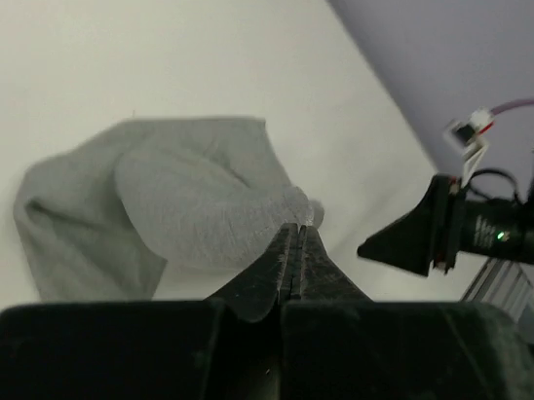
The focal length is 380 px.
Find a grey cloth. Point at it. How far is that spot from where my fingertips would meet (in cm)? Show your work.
Where the fingertips would meet: at (299, 230), depth ≈ 14.9 cm
Grey cloth: at (118, 203), depth ≈ 42.3 cm
Forward = object depth − fingertip depth = 42.3 − 14.9 = 27.4 cm
Right of the fingertips ≈ -21.3 cm
Down from the fingertips ≈ 0.0 cm
Distance = √(forward² + right² + down²) = √(27.4² + (-21.3)² + 0.0²) = 34.7 cm
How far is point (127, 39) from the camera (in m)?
0.498
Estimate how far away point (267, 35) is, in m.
0.641
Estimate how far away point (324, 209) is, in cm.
57.8
